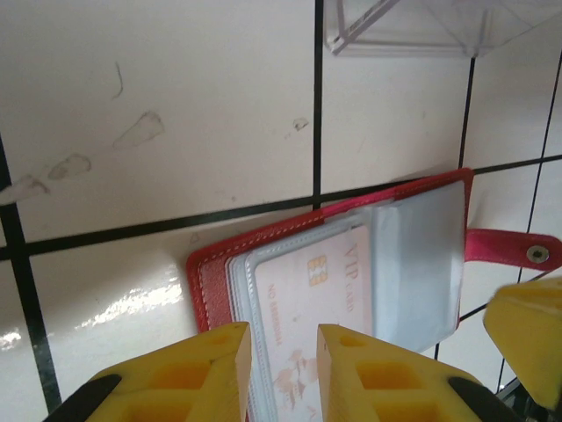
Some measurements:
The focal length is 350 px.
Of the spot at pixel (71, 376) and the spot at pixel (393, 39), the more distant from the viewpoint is the spot at pixel (393, 39).
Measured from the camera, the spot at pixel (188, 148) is 0.11 m away.
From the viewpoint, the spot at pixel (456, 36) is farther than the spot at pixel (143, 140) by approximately 0.06 m.
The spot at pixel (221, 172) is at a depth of 0.12 m.
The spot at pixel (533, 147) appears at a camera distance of 0.23 m.
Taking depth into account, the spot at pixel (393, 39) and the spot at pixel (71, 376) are 0.17 m apart.
